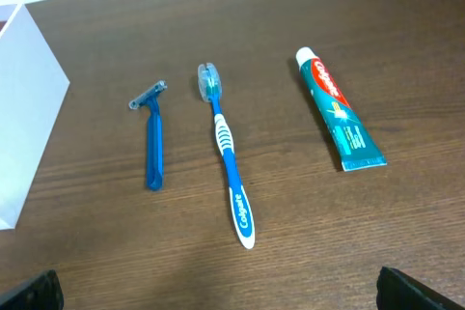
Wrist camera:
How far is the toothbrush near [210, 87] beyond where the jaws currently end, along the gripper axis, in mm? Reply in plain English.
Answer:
239 mm in the pointing direction.
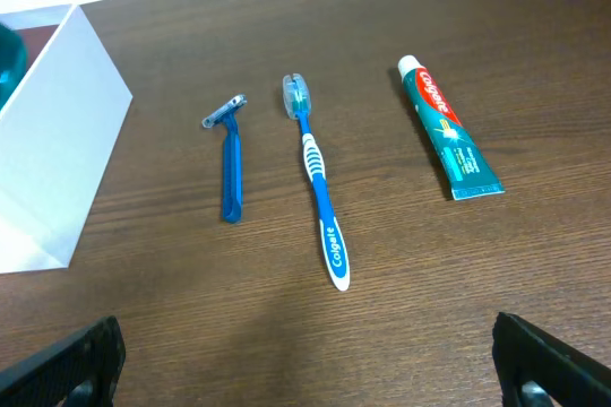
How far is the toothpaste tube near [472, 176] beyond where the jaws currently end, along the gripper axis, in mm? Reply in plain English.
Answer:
158 mm in the pointing direction.
